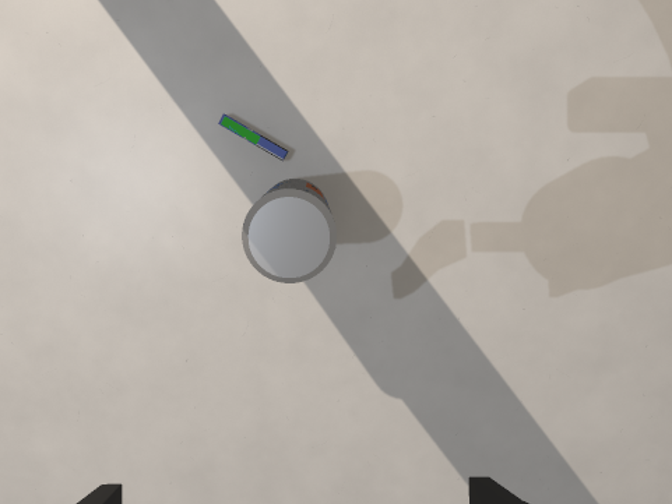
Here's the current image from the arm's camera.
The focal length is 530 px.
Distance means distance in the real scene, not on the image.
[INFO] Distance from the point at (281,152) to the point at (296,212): 12 cm
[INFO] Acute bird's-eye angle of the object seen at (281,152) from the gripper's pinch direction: 30 deg
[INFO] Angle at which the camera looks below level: 79 deg
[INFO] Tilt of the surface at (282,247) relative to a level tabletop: 0 deg
